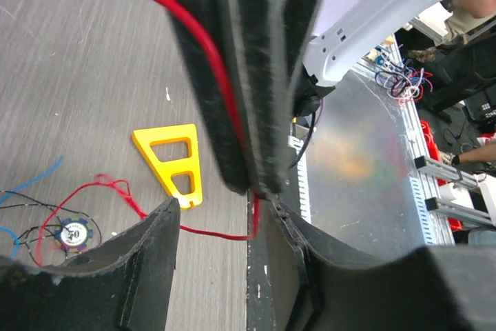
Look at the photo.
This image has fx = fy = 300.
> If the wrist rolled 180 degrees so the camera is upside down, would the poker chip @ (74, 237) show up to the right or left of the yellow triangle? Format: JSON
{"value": "right"}
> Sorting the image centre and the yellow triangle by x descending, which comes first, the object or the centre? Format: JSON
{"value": "the centre"}
